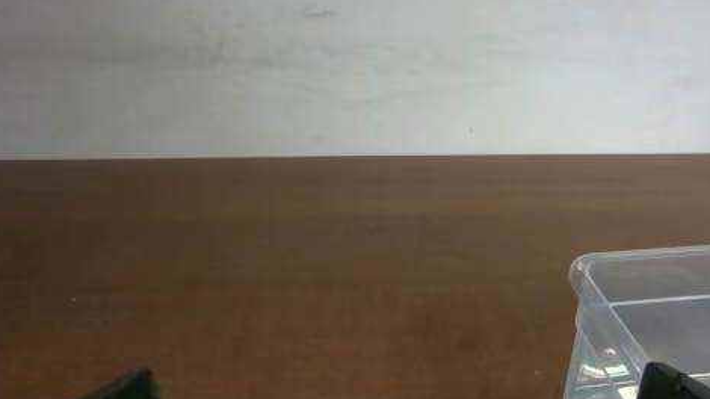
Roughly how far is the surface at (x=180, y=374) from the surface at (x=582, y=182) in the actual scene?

Taking depth into account, the surface at (x=180, y=374) and the surface at (x=582, y=182) are 462mm apart.

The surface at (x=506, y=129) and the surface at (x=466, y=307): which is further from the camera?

Comparing how far the surface at (x=506, y=129) and the surface at (x=466, y=307) are from the camera, the farther is the surface at (x=506, y=129).

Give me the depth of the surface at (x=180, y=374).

The estimated depth of the surface at (x=180, y=374) from the camera is 321mm.

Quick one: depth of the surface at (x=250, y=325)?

The z-distance from the camera to the surface at (x=250, y=325) is 359mm.

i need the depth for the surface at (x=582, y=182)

In this image, the depth of the surface at (x=582, y=182) is roughly 552mm.

